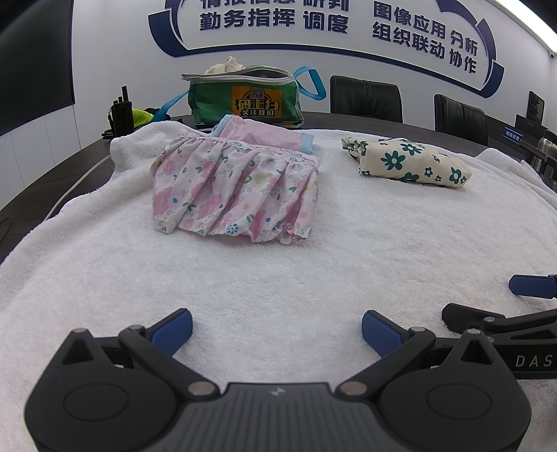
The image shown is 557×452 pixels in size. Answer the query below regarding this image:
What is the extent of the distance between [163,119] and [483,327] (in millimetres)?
745

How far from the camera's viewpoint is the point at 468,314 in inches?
5.03

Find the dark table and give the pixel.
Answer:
(53, 184)

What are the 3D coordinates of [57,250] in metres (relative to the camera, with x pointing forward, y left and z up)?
(0.194, 0.227, 0.002)

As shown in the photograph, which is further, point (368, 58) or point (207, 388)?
point (368, 58)

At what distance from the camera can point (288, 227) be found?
208 mm

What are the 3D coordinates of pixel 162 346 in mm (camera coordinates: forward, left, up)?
(104, 53, -43)

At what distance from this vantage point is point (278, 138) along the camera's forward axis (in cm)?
37.0

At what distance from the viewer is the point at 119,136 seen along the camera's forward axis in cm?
54.3

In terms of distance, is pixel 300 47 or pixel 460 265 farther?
pixel 300 47

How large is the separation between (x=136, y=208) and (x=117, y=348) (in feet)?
0.724

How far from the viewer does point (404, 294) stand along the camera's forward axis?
0.168m

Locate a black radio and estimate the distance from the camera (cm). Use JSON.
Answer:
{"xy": [120, 115], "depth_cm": 51.0}

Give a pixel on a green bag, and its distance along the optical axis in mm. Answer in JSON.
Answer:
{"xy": [247, 99], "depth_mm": 539}

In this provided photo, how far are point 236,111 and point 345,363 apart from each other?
23.73 inches

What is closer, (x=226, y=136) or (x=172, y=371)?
(x=172, y=371)

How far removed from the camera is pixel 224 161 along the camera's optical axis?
0.231 m

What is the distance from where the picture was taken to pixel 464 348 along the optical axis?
6.7 centimetres

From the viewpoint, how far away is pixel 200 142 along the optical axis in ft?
0.784

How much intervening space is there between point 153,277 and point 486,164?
757 millimetres

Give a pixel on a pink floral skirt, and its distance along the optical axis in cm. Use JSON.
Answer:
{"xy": [237, 195], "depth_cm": 22.1}

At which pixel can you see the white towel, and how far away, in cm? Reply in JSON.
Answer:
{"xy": [279, 278], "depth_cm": 18.0}
